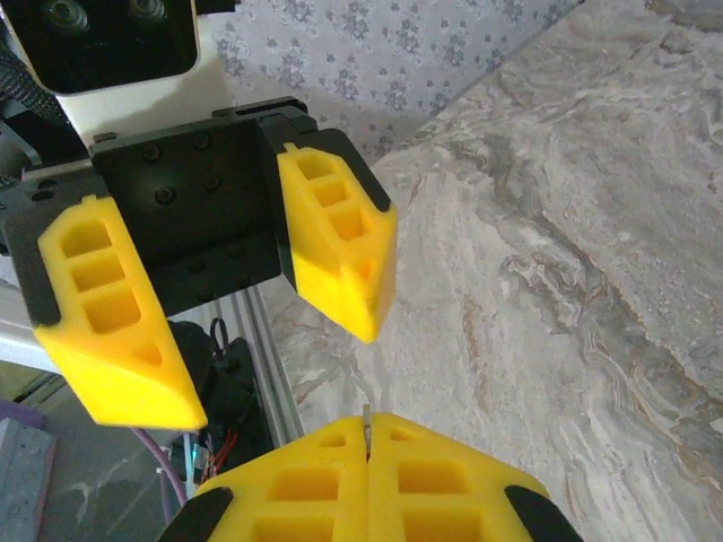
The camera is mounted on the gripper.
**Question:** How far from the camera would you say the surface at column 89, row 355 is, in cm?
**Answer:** 9.3 centimeters

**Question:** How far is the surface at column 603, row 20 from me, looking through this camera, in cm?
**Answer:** 60.0 centimeters

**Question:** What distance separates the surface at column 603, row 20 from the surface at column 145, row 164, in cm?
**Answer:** 68.5 centimeters

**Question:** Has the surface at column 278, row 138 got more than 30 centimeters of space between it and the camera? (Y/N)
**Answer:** N

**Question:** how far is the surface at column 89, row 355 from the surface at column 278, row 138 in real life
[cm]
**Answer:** 8.4 centimeters

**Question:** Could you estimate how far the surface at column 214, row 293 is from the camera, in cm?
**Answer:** 17.4 centimeters

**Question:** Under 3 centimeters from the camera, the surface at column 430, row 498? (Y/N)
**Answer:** N

